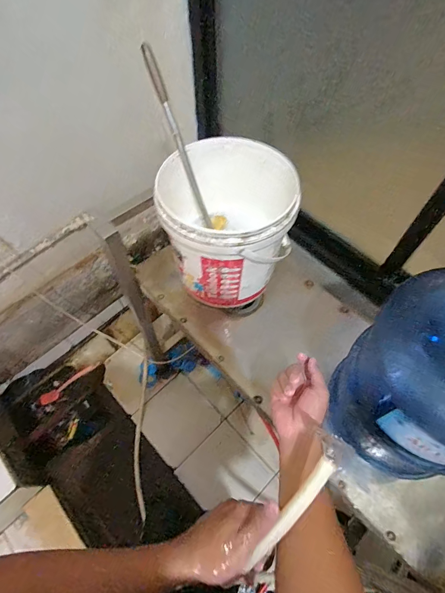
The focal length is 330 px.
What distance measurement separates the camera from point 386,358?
2.121ft

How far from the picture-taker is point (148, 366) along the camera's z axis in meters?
1.463

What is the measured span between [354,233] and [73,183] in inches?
35.53

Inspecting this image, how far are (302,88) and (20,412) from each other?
168.8 centimetres

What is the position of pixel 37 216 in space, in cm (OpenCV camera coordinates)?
(-60.7, -26.3, 107.7)

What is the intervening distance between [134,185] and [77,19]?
1.702 feet

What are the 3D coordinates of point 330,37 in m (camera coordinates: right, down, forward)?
(0.214, -0.513, 0.648)

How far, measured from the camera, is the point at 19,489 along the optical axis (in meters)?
1.172

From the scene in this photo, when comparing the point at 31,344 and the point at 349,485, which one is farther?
the point at 31,344

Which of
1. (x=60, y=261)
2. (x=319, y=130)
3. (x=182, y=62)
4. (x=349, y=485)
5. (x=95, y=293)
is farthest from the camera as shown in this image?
(x=95, y=293)

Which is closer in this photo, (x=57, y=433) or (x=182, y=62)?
(x=182, y=62)

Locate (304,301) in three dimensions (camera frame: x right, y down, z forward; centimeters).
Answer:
(23.5, 1.4, 93.6)

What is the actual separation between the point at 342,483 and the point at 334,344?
0.346 m

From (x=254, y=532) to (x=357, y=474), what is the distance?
0.391 meters

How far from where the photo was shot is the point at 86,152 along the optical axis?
1070 millimetres

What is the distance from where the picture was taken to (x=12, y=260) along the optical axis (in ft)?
3.560

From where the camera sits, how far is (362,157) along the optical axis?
2.385ft

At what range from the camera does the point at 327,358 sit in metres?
0.909

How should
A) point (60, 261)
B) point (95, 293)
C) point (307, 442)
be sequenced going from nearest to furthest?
point (307, 442) → point (60, 261) → point (95, 293)

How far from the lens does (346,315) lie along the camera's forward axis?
88.4cm

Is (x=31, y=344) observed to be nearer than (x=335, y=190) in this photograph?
No

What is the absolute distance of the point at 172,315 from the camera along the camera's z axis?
86.2 centimetres

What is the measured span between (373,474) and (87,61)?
4.089 feet
